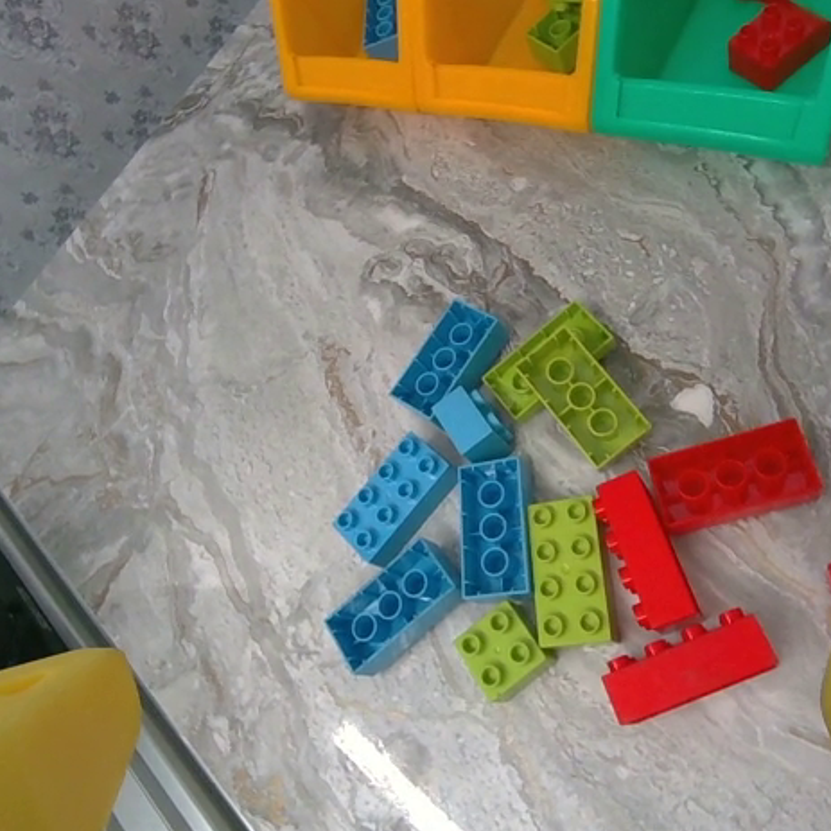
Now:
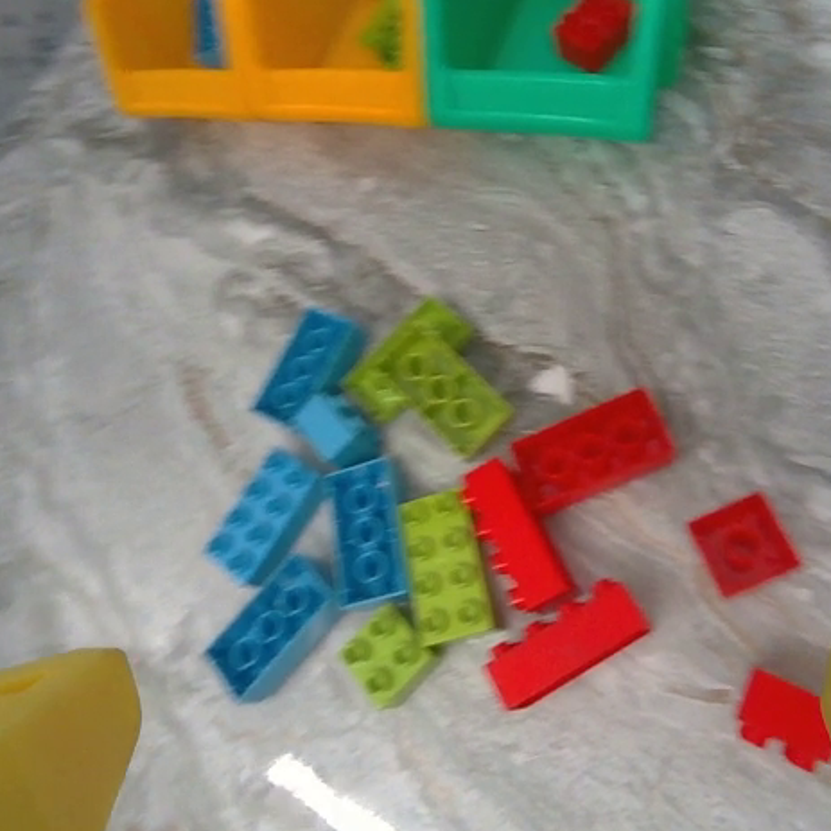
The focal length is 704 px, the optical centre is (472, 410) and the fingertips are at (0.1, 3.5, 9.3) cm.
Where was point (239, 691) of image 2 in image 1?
[355, 663]
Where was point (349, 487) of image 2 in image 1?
[480, 481]
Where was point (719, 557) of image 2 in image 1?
out of view
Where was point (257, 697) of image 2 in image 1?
[370, 670]
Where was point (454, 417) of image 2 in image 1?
[590, 425]
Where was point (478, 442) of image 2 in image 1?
[612, 453]
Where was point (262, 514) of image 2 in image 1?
[391, 496]
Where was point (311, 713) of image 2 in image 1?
[419, 694]
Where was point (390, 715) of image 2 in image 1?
[498, 708]
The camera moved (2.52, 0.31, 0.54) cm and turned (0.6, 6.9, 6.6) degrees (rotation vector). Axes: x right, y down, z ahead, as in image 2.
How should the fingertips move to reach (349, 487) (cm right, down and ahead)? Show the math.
In image 1: (480, 481)
Lens distortion: small
With the camera's turn undone = (480, 481) rotated by (-0.6, -6.9, -6.6) degrees = (404, 492)
Parallax in x = 404 - 349 = 55 px
Pixels from centre = 404 - 472 = -68 px
Depth = (focal length * move right - pixels from centre * move ahead) / parallax = (704 * 2.52 - (-68) * 0.54) / 55 = (1774.08 - (-36.72)) / 55 = 1810.8 / 55 = 32.9 cm
Right of the camera = (x - centre x) * depth / focal length = (349 - 472) * 32.9 / 704 = -5.7 cm
Down from the camera = (y - centre y) * depth / focal length = (487 - 410) * 32.9 / 704 = 3.6 cm
Offset = (right, down, depth) - fingertips = (-5.7, 3.6, 32.9) - (0.1, 3.5, 9.3) = (-5.8, 0.1, 23.6) cm
Would the fingertips close on that exact spot? no
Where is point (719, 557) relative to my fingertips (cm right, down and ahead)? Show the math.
In image 1: out of view, so can't triangulate
Depth by eye: about 27.0 cm
Right of the camera = (x - centre x) * depth / focal length = (719 - 472) * 27.0 / 704 = 9.5 cm
Down from the camera = (y - centre y) * depth / focal length = (557 - 410) * 27.0 / 704 = 5.6 cm
Offset = (right, down, depth) - fingertips = (9.5, 5.6, 27.0) - (0.1, 3.5, 9.3) = (9.4, 2.1, 17.7) cm
Would the fingertips close on that exact spot? no
